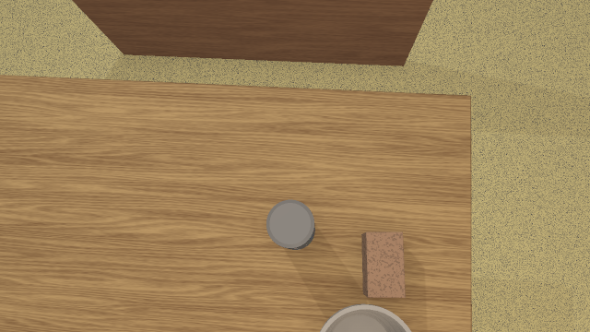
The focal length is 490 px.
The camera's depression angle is 79°.
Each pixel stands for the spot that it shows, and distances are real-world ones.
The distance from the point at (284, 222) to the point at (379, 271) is 14.1 centimeters.
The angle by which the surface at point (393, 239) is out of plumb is 90°.
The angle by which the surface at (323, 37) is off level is 90°.
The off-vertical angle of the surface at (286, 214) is 90°.
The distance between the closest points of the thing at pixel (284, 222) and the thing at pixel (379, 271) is 6.3 centimeters.
